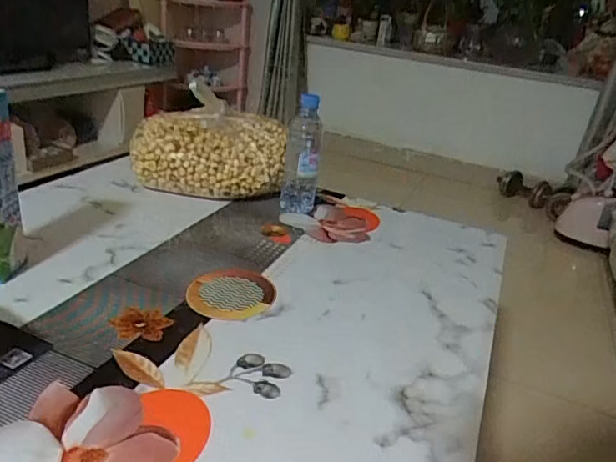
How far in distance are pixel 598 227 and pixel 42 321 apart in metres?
2.402

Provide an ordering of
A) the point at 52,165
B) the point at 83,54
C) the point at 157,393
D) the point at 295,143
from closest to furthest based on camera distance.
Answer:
the point at 157,393 → the point at 295,143 → the point at 52,165 → the point at 83,54

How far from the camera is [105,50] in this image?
2608 mm

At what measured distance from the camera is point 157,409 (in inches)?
19.72

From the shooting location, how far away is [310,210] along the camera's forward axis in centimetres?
102.1

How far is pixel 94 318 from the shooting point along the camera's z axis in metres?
0.623

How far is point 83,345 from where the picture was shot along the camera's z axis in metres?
0.577

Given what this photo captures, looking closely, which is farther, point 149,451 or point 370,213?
point 370,213

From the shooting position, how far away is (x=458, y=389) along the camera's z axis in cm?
58.6

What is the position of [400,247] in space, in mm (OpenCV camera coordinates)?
(161, 28, 921)

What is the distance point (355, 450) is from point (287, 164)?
628mm

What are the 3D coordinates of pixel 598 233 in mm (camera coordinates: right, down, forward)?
(1313, 9, 2381)

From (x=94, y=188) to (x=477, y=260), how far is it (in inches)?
27.96

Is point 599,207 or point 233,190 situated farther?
point 599,207

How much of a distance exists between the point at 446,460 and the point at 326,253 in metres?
0.426

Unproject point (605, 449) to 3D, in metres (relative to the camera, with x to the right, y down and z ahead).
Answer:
(0.677, 0.498, 1.196)

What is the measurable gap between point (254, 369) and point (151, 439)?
13.6 centimetres

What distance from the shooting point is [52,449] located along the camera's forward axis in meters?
0.446

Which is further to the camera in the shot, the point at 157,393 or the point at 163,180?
the point at 163,180

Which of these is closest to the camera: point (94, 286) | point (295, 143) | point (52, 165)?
point (94, 286)

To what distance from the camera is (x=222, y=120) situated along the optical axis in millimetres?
1015

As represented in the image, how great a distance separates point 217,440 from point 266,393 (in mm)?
83

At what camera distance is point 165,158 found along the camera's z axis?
962mm
